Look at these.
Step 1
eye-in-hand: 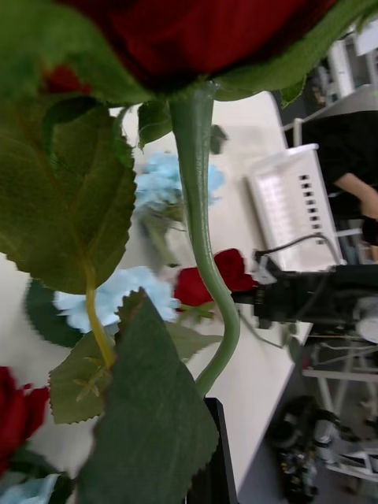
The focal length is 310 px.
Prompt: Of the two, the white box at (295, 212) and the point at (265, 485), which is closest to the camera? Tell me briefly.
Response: Looks like the white box at (295, 212).

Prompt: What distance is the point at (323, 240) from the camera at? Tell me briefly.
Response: Somewhere near 916 millimetres.

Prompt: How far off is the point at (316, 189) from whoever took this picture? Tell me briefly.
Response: Approximately 880 millimetres.

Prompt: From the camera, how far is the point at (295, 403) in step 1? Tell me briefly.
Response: Maybe 2394 millimetres.

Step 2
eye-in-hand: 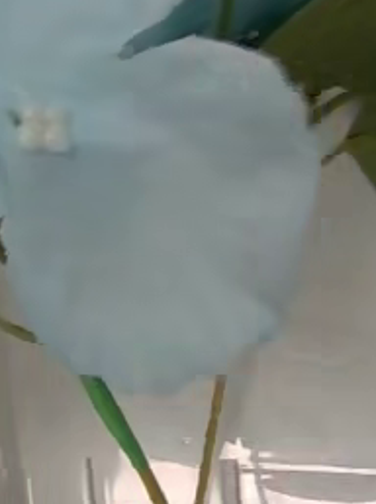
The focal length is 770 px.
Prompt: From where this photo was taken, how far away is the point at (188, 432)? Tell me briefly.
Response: It's about 253 millimetres away.

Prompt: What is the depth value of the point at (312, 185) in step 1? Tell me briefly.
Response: Looks like 882 millimetres.

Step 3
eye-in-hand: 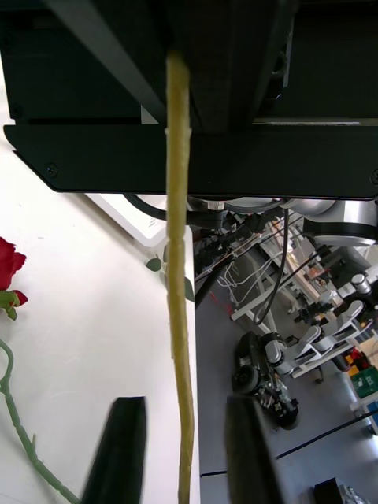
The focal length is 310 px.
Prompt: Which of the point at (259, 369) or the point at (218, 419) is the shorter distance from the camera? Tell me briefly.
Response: The point at (218, 419), by the look of it.

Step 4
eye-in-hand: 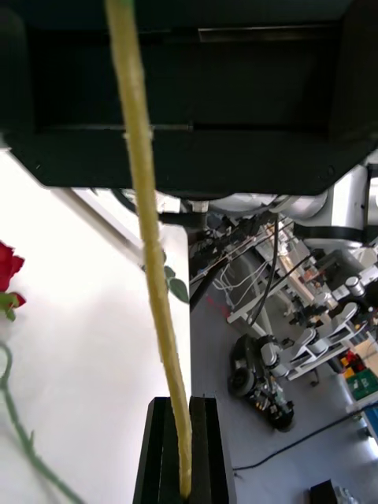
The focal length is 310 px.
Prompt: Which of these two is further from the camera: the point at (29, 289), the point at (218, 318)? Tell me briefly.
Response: The point at (218, 318), I'd say.

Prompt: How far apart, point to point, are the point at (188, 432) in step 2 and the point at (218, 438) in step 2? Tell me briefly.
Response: Close to 10 millimetres.

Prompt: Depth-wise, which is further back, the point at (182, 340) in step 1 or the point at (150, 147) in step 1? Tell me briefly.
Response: I'd go with the point at (150, 147) in step 1.

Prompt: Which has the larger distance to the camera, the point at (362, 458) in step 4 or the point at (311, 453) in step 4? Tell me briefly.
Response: The more distant is the point at (362, 458) in step 4.

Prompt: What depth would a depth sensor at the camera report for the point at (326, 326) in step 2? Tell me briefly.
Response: Roughly 233 millimetres from the viewpoint.

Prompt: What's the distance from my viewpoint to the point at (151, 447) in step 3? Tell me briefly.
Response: Depth: 373 millimetres.

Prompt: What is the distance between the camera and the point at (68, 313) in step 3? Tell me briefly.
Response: Somewhere near 407 millimetres.

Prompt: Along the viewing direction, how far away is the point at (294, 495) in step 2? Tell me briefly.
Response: 248 millimetres from the camera.

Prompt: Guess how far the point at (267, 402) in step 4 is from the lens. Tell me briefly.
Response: Roughly 2176 millimetres.

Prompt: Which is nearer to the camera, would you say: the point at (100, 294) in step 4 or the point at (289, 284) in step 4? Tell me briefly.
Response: Pretty sure it's the point at (100, 294) in step 4.

